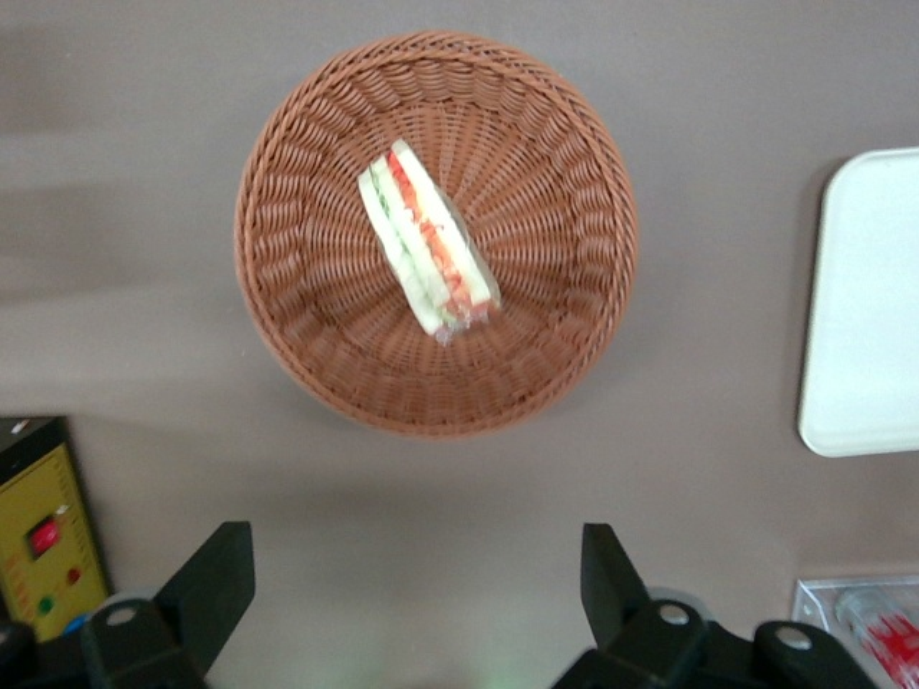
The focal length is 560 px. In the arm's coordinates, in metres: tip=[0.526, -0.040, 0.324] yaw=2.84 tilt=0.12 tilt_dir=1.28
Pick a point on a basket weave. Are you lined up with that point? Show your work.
Basket weave: pixel (503, 132)
Where the gripper would land: (446, 307)
Error right in the image ~ 0.046 m
Error up in the image ~ 0.138 m
Image right, in the arm's axes = (cos(yaw), sin(yaw)) = (cos(2.84), sin(2.84)) = (-0.955, 0.297)
Image up, in the arm's axes = (-sin(yaw), cos(yaw)) = (-0.297, -0.955)
Move = error right * image right + error up * image up = 0.046 * (-0.955, 0.297) + 0.138 * (-0.297, -0.955) = (-0.085, -0.118) m
New position = tip + move = (0.526, -0.040) + (-0.085, -0.118) = (0.441, -0.158) m
Length of the move = sqrt((-0.085)**2 + (-0.118)**2) = 0.145 m
Lined up (within 0.02 m)? 0.145 >= 0.02, so no
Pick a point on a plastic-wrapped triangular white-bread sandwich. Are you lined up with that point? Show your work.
Plastic-wrapped triangular white-bread sandwich: pixel (448, 283)
Where the gripper would land: (446, 307)
Error right in the image ~ 0.005 m
Error up in the image ~ 0.040 m
Image right, in the arm's axes = (cos(yaw), sin(yaw)) = (cos(2.84), sin(2.84)) = (-0.955, 0.297)
Image up, in the arm's axes = (-sin(yaw), cos(yaw)) = (-0.297, -0.955)
Move = error right * image right + error up * image up = 0.005 * (-0.955, 0.297) + 0.040 * (-0.297, -0.955) = (-0.017, -0.037) m
New position = tip + move = (0.526, -0.040) + (-0.017, -0.037) = (0.509, -0.077) m
Length of the move = sqrt((-0.017)**2 + (-0.037)**2) = 0.041 m
Lined up (within 0.02 m)? 0.041 >= 0.02, so no
